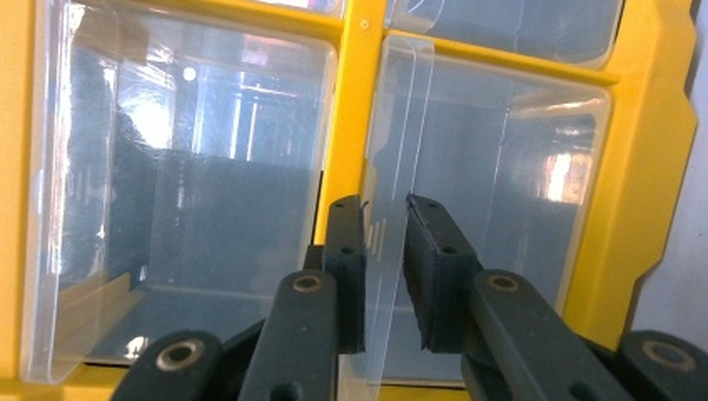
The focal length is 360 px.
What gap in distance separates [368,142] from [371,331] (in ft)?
0.16

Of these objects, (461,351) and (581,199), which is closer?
(461,351)

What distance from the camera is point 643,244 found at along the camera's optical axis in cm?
11.9

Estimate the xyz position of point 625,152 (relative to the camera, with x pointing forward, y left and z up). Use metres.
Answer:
(0.115, -0.088, 0.015)

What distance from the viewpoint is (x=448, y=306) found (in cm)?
7.5

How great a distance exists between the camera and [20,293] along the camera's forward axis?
10.2 centimetres

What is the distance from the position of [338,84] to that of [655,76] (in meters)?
0.10

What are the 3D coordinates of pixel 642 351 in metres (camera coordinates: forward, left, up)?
(0.056, -0.045, -0.024)

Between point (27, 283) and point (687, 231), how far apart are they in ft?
0.66

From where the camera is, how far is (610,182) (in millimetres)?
119

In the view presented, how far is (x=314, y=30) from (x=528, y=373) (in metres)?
0.10

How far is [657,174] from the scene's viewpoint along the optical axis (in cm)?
11.6

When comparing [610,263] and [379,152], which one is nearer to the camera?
[379,152]

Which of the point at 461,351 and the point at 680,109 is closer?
the point at 461,351

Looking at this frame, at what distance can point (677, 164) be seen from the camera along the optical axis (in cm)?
11.6

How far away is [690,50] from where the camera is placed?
112mm

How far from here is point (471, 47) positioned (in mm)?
96
